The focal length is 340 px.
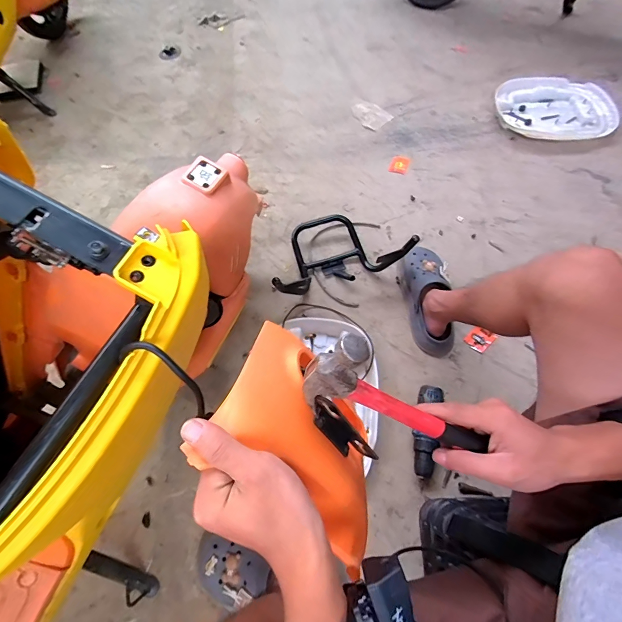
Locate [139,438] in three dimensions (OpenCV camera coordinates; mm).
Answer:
(-264, 197, 528)

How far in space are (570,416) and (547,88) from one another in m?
1.234

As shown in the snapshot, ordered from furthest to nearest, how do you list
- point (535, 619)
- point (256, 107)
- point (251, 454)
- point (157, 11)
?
point (157, 11) → point (256, 107) → point (535, 619) → point (251, 454)

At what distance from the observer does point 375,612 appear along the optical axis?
0.780 feet

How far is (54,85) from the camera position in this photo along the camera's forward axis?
4.269 ft

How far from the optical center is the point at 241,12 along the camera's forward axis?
1430 millimetres

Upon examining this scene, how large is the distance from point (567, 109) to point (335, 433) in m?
1.385

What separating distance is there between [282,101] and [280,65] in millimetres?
232

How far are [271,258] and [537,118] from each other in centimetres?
97.7

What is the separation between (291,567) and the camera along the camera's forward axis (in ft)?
0.754

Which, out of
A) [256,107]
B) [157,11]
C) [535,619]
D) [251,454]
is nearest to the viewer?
[251,454]

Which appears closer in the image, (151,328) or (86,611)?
(151,328)

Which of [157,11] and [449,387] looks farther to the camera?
[157,11]

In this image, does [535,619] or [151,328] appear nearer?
[151,328]

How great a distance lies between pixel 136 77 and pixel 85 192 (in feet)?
1.751

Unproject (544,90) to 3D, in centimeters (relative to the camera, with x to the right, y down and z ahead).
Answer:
(76.3, -71.8, 113.3)

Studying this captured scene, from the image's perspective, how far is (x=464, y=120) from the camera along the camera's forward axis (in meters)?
1.141

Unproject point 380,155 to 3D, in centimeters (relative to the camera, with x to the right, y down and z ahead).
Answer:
(21.8, -48.7, 108.1)

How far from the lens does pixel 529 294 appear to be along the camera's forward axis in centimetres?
45.2

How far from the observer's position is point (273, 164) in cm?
106.6

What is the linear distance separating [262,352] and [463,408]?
19.4 centimetres

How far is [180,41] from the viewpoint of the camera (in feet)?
4.542

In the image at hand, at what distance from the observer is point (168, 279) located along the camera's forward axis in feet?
0.911
